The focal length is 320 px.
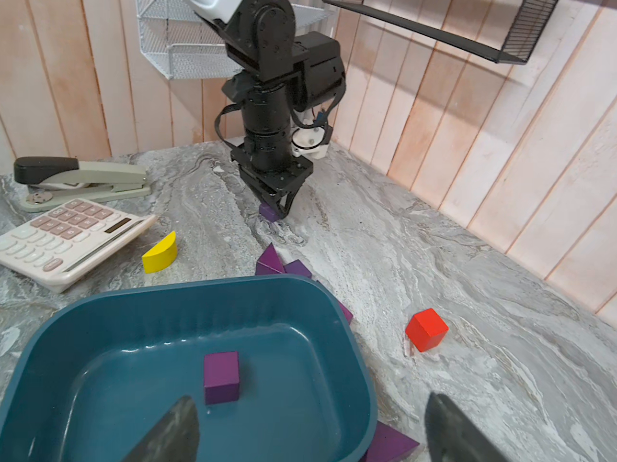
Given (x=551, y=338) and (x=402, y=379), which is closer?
(x=402, y=379)

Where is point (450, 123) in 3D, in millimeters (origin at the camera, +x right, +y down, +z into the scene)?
(270, -192, 606)

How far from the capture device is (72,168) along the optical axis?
43.3cm

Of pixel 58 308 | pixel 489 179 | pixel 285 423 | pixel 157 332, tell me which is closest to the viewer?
pixel 285 423

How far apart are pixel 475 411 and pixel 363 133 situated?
0.599 metres

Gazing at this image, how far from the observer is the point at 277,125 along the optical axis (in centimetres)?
36.7

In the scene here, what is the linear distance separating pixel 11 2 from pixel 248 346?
567 millimetres

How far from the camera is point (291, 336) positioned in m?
0.348

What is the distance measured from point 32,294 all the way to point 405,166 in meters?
0.647

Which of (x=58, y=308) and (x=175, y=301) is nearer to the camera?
(x=175, y=301)

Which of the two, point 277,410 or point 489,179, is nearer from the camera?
point 277,410

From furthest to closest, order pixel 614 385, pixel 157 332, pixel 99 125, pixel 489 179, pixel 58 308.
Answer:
pixel 99 125
pixel 489 179
pixel 614 385
pixel 58 308
pixel 157 332

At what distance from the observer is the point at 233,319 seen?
332 millimetres

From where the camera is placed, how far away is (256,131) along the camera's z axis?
37.6cm

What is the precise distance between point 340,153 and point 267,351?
51.0 cm

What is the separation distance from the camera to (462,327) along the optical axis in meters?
0.404

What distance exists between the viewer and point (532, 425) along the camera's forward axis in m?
0.322

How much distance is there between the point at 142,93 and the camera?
2.092 feet

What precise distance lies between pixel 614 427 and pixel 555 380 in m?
0.060

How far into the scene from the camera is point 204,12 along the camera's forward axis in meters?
0.264

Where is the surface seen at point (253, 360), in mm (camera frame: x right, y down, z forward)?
(-55, 121, 323)

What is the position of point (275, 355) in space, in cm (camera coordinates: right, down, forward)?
(-3.4, 11.9, 33.1)

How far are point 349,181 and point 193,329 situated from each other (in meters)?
0.423
